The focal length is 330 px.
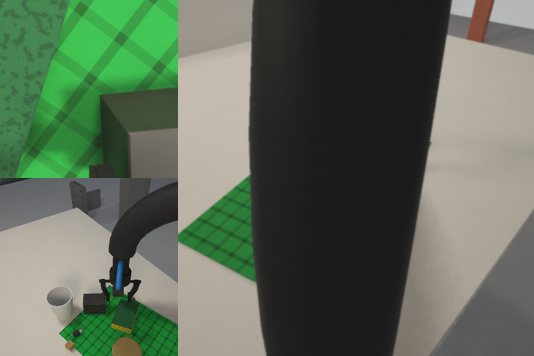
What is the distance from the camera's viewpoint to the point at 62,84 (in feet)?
0.611

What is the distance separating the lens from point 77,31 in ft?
0.592

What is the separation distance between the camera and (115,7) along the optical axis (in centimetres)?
18.1

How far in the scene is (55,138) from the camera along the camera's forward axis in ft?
0.636

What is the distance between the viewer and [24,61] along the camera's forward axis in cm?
14.5

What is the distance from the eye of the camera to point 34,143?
0.631ft

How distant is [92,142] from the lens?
19.8cm
